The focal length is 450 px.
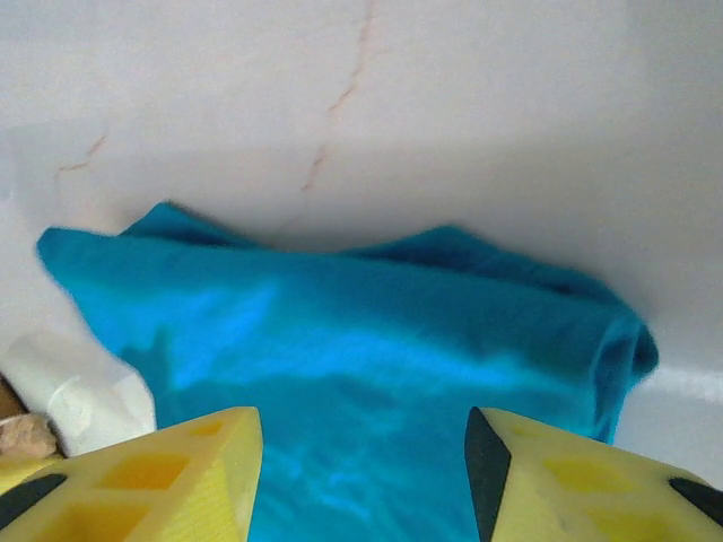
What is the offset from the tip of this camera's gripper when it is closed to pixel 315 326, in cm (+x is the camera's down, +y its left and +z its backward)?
(-1.7, 1.4, -3.6)

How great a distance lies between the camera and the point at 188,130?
16.8 centimetres

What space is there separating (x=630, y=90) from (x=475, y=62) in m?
0.034

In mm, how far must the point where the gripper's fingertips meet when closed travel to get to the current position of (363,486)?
69

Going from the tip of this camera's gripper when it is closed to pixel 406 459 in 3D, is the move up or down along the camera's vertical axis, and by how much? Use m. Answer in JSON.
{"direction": "down", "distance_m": 0.024}

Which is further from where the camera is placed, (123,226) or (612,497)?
(123,226)

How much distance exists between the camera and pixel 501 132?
0.107m

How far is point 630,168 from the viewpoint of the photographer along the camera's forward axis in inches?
3.74

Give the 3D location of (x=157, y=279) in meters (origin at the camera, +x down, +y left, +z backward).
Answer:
(0.003, 0.072, -0.157)

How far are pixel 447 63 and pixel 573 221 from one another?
1.91 inches

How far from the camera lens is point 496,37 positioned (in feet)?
0.323

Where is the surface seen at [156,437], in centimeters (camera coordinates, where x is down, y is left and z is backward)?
(2.9, 3.5, -7.6)

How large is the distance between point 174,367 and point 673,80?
183mm

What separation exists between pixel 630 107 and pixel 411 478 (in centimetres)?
11.6

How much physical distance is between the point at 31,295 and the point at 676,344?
42.0cm

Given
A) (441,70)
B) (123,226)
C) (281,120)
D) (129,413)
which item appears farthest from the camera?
(129,413)

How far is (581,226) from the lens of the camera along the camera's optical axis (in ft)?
0.346

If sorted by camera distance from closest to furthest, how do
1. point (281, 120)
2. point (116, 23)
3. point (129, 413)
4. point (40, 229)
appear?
point (281, 120) < point (116, 23) < point (40, 229) < point (129, 413)

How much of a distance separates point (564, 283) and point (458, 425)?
4.7 centimetres

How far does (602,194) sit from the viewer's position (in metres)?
0.100

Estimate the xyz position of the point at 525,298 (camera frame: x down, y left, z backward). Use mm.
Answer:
(7, -40, -106)

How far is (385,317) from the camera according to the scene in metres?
0.116

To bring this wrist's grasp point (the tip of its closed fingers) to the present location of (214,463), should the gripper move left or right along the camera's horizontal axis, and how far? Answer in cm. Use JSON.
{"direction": "left", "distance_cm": 2.4}

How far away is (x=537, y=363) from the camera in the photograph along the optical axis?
0.098 m

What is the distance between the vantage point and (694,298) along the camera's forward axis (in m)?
0.099

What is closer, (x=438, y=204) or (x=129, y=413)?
(x=438, y=204)

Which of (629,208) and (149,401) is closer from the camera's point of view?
(629,208)
